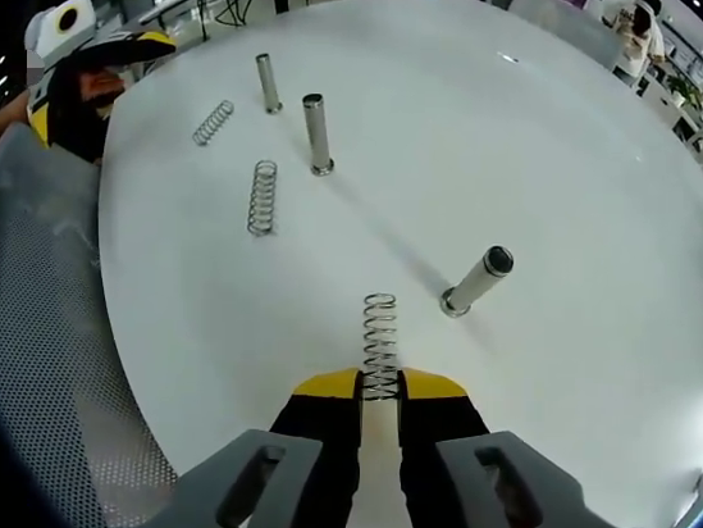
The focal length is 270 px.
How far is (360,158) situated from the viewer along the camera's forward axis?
18.6 cm

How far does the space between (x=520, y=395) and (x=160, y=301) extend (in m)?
0.225

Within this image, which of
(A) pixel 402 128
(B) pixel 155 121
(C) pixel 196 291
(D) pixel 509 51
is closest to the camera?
(C) pixel 196 291

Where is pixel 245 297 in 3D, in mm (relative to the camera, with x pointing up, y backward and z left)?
(-20, -146, 61)

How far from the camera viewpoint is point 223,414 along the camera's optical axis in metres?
0.119

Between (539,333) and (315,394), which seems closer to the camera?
(315,394)

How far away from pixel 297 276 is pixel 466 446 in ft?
0.395

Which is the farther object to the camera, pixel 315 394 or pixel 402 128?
pixel 402 128

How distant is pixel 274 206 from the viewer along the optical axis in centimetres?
17.1

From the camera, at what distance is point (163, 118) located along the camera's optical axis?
0.241m

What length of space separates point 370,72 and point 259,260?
24.0 centimetres

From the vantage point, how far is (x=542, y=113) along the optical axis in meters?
0.220

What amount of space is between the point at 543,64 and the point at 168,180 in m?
0.606

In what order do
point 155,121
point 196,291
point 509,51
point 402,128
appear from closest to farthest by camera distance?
point 196,291 → point 402,128 → point 155,121 → point 509,51

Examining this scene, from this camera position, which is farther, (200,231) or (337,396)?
(200,231)

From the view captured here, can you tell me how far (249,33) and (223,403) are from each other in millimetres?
589

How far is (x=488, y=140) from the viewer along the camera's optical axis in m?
0.194

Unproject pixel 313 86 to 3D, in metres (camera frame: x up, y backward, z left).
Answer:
(0.182, -0.235, 0.043)

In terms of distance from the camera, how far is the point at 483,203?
6.54 inches

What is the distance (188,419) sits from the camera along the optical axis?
0.116m

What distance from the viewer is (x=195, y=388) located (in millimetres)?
124

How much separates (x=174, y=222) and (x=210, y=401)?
0.129 m

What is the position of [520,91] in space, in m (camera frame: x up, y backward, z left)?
(0.216, -0.240, -0.210)
